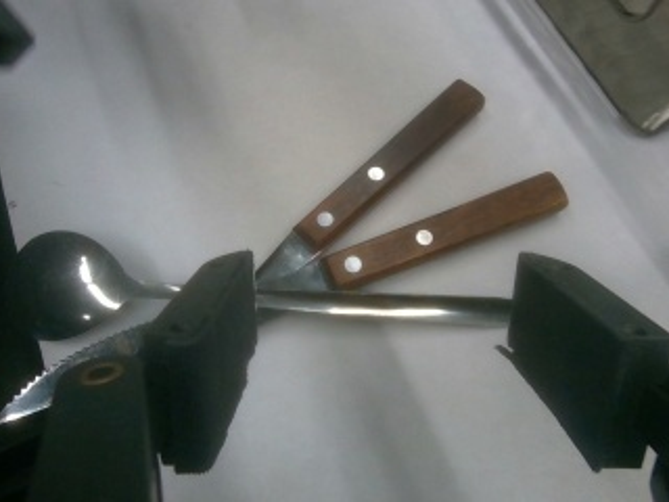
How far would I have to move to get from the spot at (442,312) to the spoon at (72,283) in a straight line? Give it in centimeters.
About 12.4 centimetres
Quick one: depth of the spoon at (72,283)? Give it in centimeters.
About 15.1 centimetres
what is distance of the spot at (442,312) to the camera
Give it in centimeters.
About 15.7 centimetres
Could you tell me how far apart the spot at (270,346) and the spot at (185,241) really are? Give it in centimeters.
About 5.0 centimetres
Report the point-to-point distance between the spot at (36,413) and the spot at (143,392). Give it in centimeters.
About 10.6 centimetres
